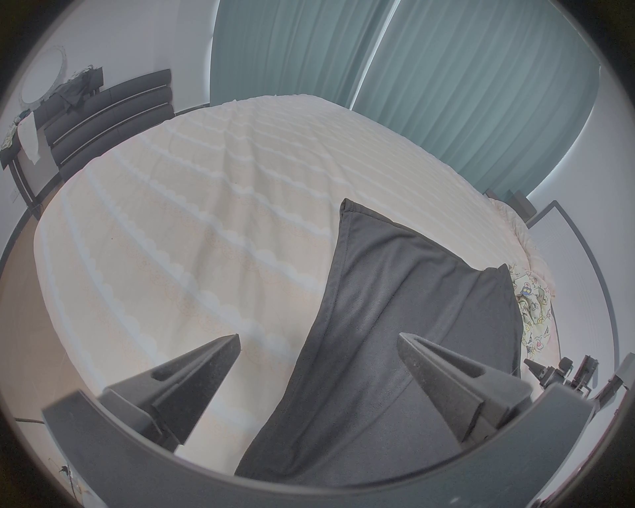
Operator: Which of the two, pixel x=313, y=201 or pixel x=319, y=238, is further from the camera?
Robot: pixel x=313, y=201
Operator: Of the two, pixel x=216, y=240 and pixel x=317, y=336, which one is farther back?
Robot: pixel x=216, y=240
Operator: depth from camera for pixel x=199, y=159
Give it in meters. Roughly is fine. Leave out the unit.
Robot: 0.26
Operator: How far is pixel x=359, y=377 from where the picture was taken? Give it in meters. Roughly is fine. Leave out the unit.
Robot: 0.15
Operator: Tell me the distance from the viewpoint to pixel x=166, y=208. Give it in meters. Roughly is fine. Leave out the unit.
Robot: 0.19
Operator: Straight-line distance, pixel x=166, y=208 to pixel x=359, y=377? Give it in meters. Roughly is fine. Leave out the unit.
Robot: 0.32
